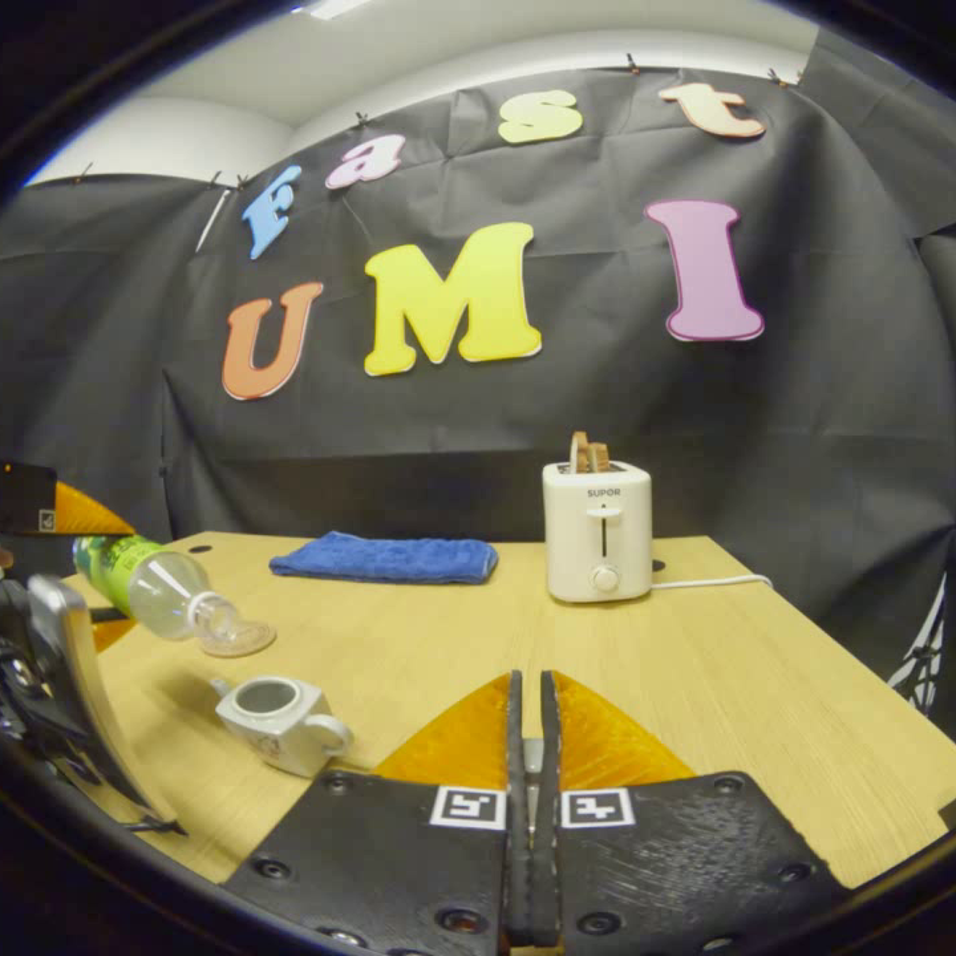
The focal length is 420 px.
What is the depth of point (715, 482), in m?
0.650
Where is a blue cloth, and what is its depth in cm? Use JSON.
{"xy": [341, 555], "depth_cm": 60.3}
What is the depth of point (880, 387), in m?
0.503
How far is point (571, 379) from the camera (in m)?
0.654
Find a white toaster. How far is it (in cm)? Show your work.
Location: (595, 499)
Edge pixels: (544, 534), (651, 528)
Span in the image = sqrt((651 - 544)^2 + (534 - 528)^2) = 107 px
Physical span ≈ 11.9 cm
Distance from the camera = focal length * physical span / span in the image = 420 * 11.9 / 107 = 46.7 cm
